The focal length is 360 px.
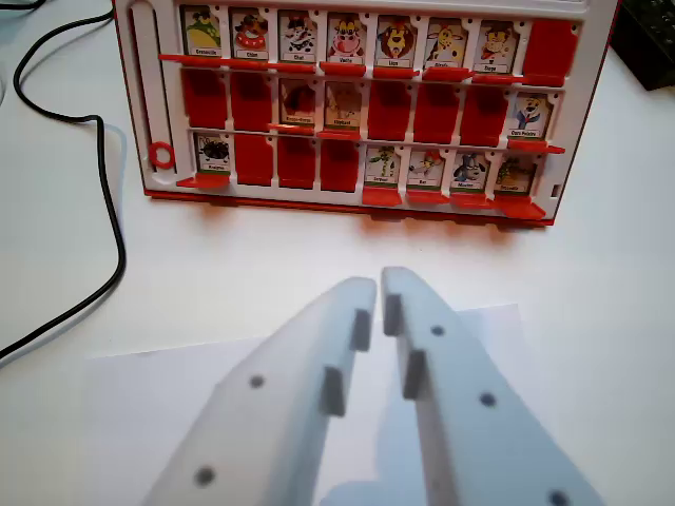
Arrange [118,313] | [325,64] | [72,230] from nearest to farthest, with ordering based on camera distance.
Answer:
[325,64] < [118,313] < [72,230]

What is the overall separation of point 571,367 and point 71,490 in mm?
321

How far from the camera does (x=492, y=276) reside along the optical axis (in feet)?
0.877

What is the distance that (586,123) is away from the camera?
1.057 ft

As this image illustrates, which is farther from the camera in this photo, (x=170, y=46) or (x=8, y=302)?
(x=8, y=302)

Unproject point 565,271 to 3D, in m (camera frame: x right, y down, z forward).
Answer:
(0.164, 0.021, 0.269)

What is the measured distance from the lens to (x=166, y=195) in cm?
28.7

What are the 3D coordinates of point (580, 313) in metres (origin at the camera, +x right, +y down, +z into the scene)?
(0.167, 0.050, 0.257)

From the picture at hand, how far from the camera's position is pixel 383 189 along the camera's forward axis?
0.273m

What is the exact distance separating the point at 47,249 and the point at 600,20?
40.4cm

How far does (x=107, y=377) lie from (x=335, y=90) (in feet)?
0.802

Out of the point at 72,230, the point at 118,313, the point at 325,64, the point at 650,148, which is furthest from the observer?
the point at 650,148

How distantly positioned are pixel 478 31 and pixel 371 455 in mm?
267

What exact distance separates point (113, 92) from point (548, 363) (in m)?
0.421

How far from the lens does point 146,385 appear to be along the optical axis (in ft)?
0.783

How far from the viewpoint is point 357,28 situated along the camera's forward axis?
0.762 ft

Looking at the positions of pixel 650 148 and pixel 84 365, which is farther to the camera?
pixel 650 148

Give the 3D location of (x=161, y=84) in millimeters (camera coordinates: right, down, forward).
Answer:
(-121, -107, 248)

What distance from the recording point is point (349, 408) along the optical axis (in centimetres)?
23.1

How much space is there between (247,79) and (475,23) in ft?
0.485

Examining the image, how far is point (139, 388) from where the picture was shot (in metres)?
0.238

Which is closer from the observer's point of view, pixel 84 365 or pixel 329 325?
pixel 329 325

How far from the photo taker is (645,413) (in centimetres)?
23.0
